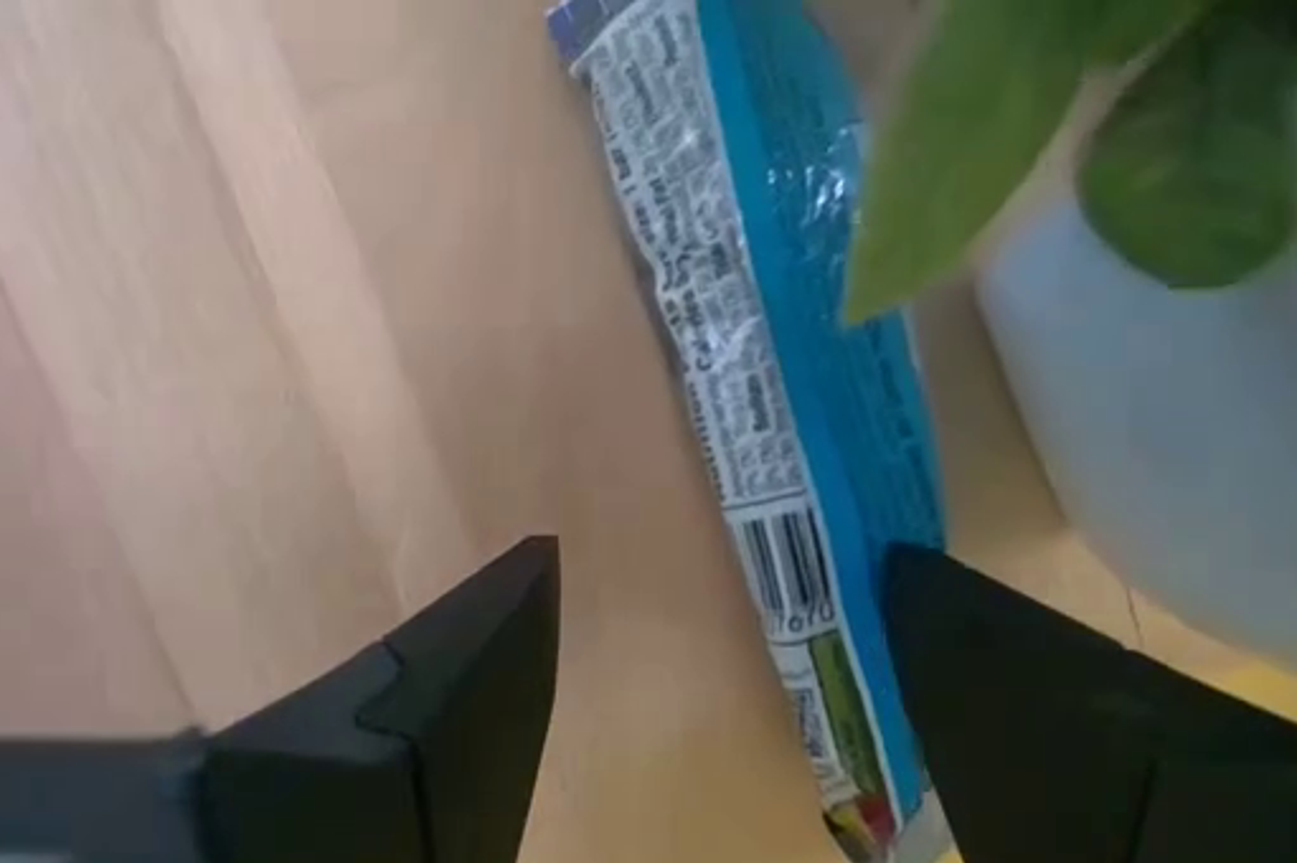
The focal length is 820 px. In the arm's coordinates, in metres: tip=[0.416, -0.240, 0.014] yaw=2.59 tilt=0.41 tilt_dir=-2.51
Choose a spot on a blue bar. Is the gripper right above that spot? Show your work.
Blue bar: at (780, 404)
Going straight down, the gripper lands at: (690, 574)
Gap right in the picture ≈ 0.006 m
Gap up in the picture ≈ 0.023 m
Picture right, in the arm's axes = (cos(yaw), sin(yaw)) = (cos(2.59), sin(2.59)) = (-0.852, 0.524)
Picture up, in the arm's axes = (-sin(yaw), cos(yaw)) = (-0.524, -0.852)
Move = gap right * picture right + gap up * picture up = 0.006 * (-0.852, 0.524) + 0.023 * (-0.524, -0.852) = (-0.017, -0.016) m
New position = tip + move = (0.416, -0.240) + (-0.017, -0.016) = (0.399, -0.256) m
Distance to move = sqrt((-0.017)^2 + (-0.016)^2) = 0.023 m
Lined up (within 0.02 m)? 0.023 >= 0.02, so no
